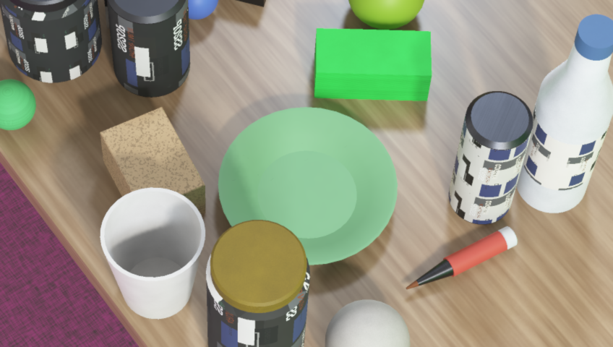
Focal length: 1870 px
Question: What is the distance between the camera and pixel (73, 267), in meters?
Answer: 2.54m from the camera.

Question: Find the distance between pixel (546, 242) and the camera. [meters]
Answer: I'd estimate 1.55m.

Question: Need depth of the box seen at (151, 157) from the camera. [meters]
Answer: The box seen at (151, 157) sits about 1.52m away.

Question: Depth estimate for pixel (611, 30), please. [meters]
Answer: 1.38m or so.

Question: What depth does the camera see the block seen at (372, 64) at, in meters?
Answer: Depth: 1.58m.

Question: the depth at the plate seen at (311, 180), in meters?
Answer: Approximately 1.57m.

